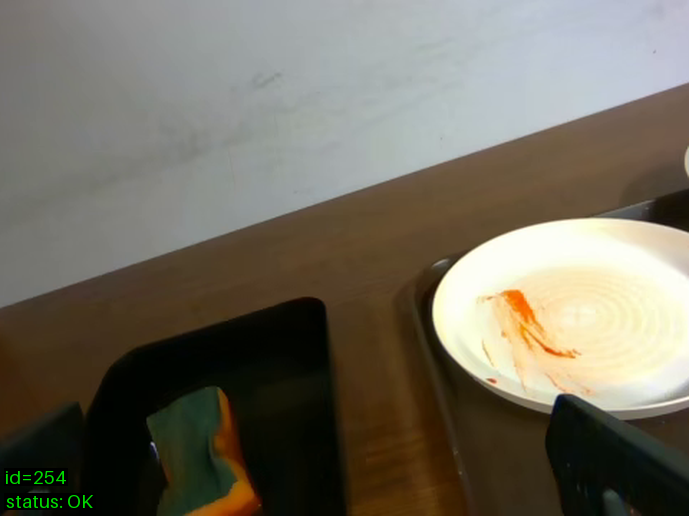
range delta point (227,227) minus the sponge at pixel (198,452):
353 millimetres
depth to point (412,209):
530 millimetres
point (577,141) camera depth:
548 millimetres
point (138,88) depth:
537 millimetres
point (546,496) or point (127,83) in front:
point (546,496)
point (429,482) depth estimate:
257 millimetres
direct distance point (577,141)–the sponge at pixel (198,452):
513 millimetres
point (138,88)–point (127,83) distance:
13 millimetres
